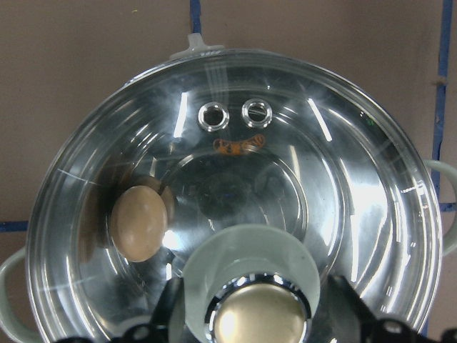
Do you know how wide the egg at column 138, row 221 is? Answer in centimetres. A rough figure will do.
4cm
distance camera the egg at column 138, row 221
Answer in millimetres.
250mm
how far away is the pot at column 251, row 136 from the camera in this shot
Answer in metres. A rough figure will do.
0.27m
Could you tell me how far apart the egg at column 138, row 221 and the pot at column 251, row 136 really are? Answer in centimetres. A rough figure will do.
11cm
